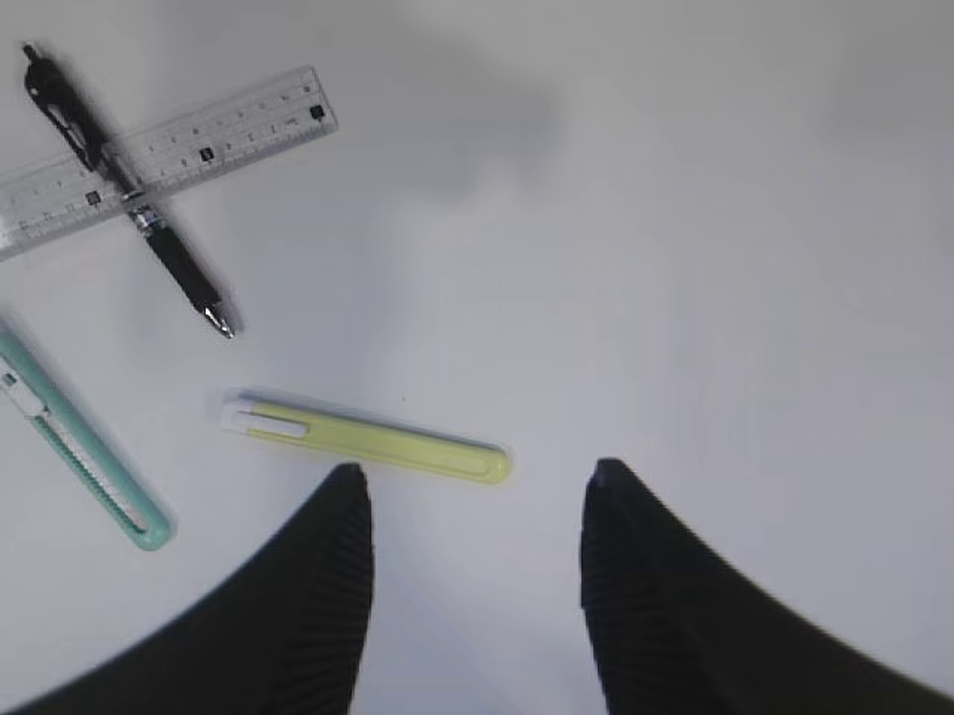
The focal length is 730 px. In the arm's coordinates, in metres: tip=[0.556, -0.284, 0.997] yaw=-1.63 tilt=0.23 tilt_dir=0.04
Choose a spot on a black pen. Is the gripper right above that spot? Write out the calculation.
Black pen: pixel (57, 100)
Going straight down, the gripper lands at: (474, 293)
Gap right in the image ≈ -0.173 m
Gap up in the image ≈ 0.081 m
Image right, in the arm's axes = (cos(yaw), sin(yaw)) = (cos(-1.63), sin(-1.63)) = (-0.059, -0.998)
Image up, in the arm's axes = (-sin(yaw), cos(yaw)) = (0.998, -0.059)
Move = gap right × image right + gap up × image up = -0.173 × (-0.059, -0.998) + 0.081 × (0.998, -0.059) = (0.091, 0.168) m
New position = tip + move = (0.556, -0.284) + (0.091, 0.168) = (0.647, -0.116) m
Distance to move = √(0.091² + 0.168²) = 0.191 m
Lined up (within 0.02 m)? 0.191 ≥ 0.02, so no
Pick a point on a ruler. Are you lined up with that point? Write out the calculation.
Ruler: pixel (54, 200)
Going straight down, the gripper lands at: (474, 293)
Gap right in the image ≈ -0.175 m
Gap up in the image ≈ 0.041 m
Image right, in the arm's axes = (cos(yaw), sin(yaw)) = (cos(-1.63), sin(-1.63)) = (-0.059, -0.998)
Image up, in the arm's axes = (-sin(yaw), cos(yaw)) = (0.998, -0.059)
Move = gap right × image right + gap up × image up = -0.175 × (-0.059, -0.998) + 0.041 × (0.998, -0.059) = (0.051, 0.172) m
New position = tip + move = (0.556, -0.284) + (0.051, 0.172) = (0.607, -0.112) m
Distance to move = √(0.051² + 0.172²) = 0.179 m
Lined up (within 0.02 m)? 0.179 ≥ 0.02, so no
